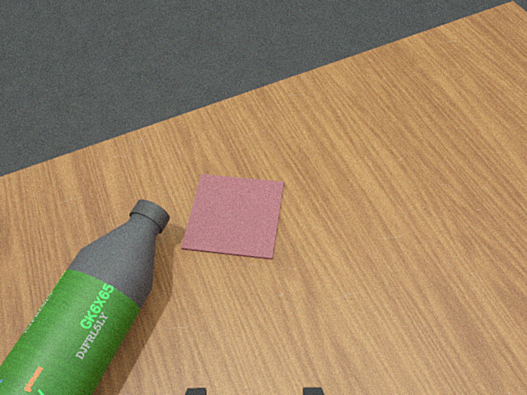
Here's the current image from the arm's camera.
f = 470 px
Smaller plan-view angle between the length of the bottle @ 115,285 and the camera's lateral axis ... 67°
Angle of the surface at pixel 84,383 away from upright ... 18°
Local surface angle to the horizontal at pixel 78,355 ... 45°
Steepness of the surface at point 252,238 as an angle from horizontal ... 0°
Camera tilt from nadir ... 34°
